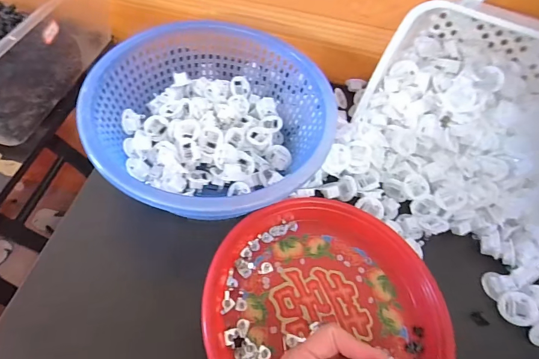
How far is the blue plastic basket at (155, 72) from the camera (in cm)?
41.3
